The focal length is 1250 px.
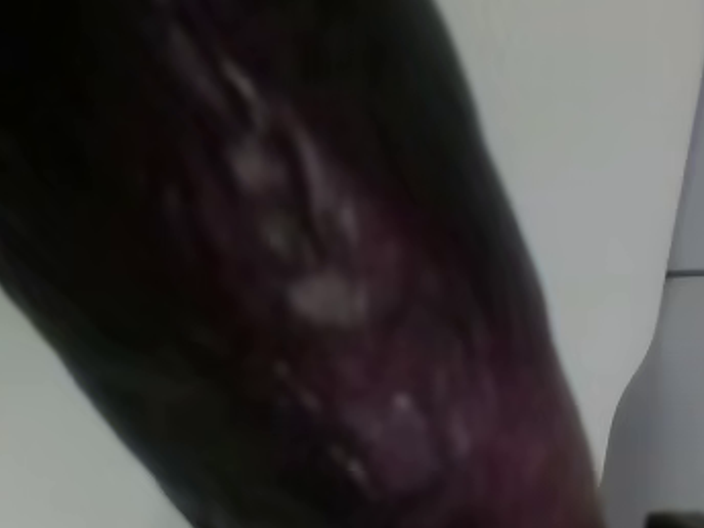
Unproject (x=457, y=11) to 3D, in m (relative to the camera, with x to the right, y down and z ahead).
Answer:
(0.037, -0.090, 0.460)

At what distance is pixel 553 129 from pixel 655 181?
0.272 ft

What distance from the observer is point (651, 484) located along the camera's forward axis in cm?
56.2

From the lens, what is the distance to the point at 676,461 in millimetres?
580

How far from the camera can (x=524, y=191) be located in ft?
1.607

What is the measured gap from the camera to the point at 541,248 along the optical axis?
500 millimetres

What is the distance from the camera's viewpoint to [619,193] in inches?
21.33

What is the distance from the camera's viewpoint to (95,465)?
0.342m

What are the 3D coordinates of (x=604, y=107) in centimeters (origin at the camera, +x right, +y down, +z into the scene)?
(10.4, -6.4, 53.2)

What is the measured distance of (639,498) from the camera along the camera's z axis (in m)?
0.555

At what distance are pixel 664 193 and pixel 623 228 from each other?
0.038 m

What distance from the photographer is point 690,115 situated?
1.927 ft

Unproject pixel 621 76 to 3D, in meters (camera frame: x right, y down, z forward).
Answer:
(0.112, -0.078, 0.541)

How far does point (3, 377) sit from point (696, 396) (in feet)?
1.211

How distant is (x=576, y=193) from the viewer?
51.7cm
